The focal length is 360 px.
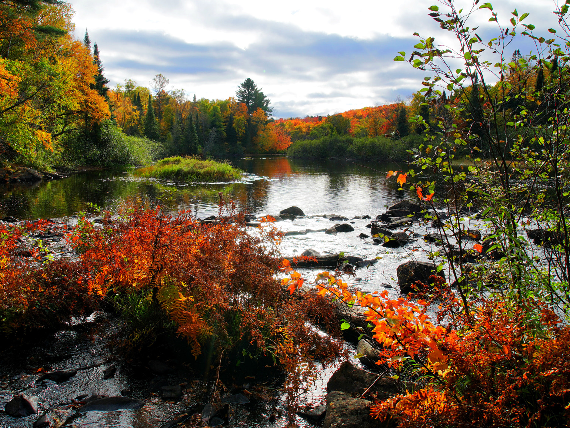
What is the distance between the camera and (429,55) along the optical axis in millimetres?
2842

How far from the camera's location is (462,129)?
3003 mm

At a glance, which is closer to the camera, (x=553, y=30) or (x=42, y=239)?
(x=553, y=30)

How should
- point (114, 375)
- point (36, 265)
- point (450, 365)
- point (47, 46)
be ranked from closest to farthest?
point (450, 365) → point (114, 375) → point (36, 265) → point (47, 46)

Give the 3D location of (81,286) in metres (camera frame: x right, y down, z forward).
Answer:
(-2.98, 1.06, 5.10)

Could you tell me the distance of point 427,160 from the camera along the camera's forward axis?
313 centimetres

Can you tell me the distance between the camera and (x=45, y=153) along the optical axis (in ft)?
98.2

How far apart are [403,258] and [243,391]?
21.6 feet

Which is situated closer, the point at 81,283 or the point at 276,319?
the point at 276,319

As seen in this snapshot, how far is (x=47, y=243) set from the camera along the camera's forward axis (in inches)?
363

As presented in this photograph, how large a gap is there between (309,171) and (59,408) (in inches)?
1480

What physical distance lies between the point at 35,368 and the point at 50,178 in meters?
29.7

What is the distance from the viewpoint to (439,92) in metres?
2.99

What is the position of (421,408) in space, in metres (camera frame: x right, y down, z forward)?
(0.85, 1.22, 2.31)

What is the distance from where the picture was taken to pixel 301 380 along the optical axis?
377cm

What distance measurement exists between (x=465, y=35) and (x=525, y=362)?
2.37 metres

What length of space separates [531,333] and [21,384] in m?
5.17

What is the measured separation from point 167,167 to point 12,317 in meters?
28.6

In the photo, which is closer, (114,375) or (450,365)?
(450,365)

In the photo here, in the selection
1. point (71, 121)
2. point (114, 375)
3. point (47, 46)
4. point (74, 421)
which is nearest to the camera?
point (74, 421)

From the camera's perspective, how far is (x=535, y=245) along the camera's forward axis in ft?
34.9

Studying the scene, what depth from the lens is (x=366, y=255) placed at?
400 inches

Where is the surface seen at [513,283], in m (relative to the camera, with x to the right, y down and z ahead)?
(1.94, 0.59, 3.18)
